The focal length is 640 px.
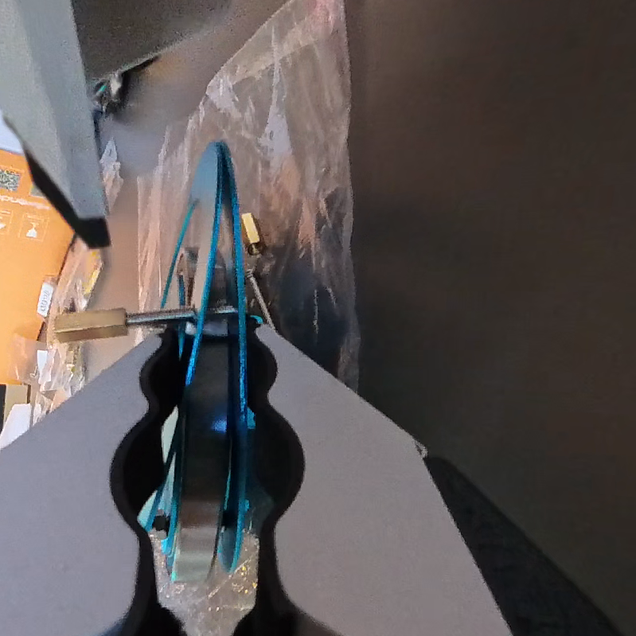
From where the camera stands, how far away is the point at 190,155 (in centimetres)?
29.4

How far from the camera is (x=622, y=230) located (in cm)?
12.1

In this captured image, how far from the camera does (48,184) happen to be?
14.4cm

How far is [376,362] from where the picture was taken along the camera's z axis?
166 millimetres

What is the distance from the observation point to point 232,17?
28.4cm

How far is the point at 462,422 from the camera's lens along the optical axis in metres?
0.140
